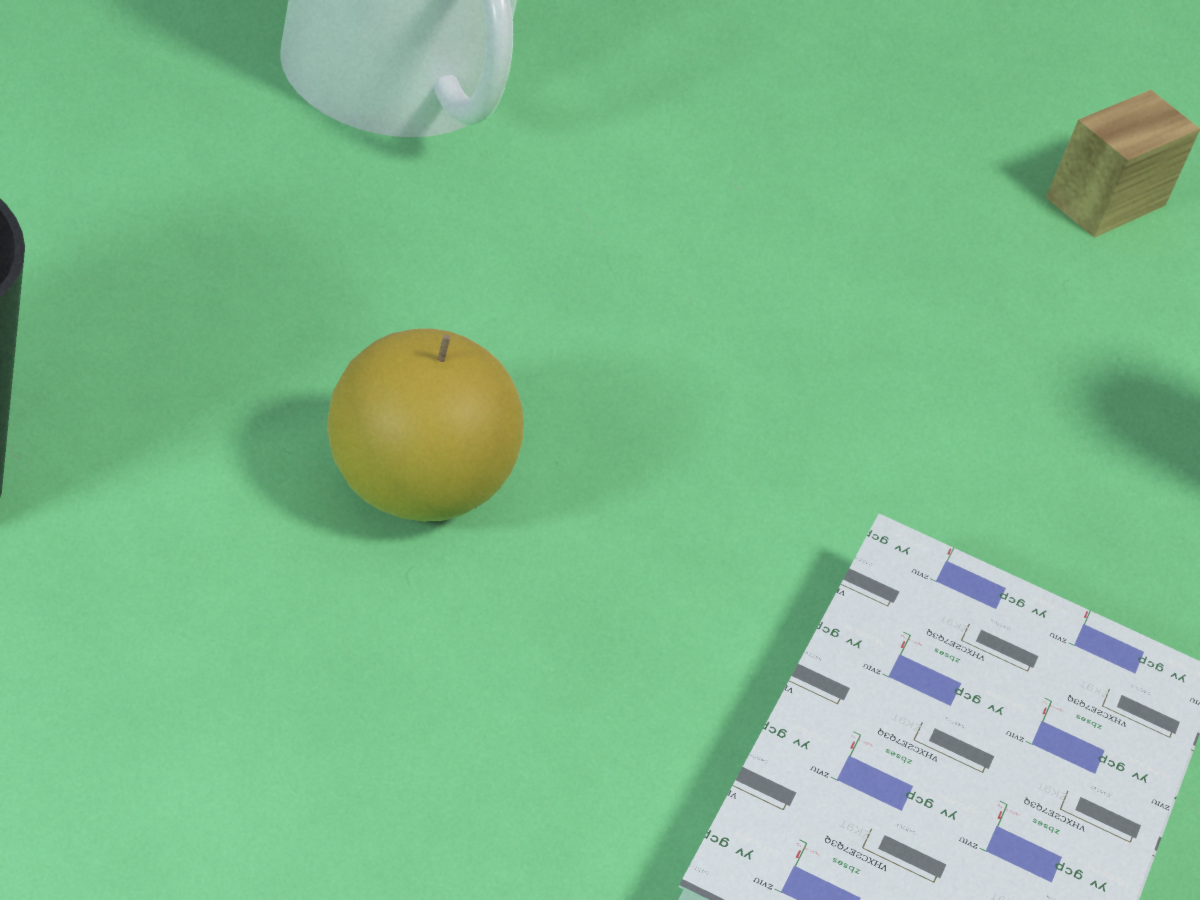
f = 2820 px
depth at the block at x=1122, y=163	45 inches
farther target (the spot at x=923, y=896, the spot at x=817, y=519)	the spot at x=817, y=519
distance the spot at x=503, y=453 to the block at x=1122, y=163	13 inches
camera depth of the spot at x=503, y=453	37 inches
